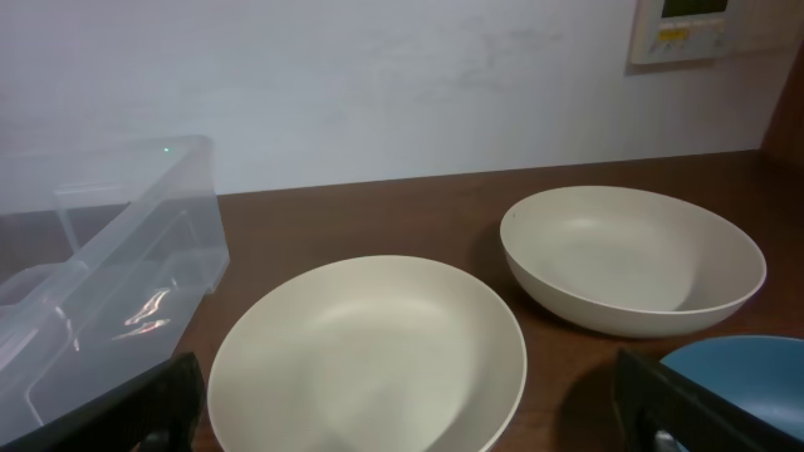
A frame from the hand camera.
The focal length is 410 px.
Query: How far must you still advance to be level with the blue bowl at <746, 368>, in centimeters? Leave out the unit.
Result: 11.6
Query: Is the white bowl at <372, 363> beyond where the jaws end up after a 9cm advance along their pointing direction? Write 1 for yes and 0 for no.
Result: 1
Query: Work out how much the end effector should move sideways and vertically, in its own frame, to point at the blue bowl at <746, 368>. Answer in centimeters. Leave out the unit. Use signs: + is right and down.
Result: (21.0, 10.9)
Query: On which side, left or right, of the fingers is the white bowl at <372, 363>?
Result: left
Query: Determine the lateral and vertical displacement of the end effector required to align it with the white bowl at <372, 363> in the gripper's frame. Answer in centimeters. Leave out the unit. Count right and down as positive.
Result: (-2.1, 15.4)
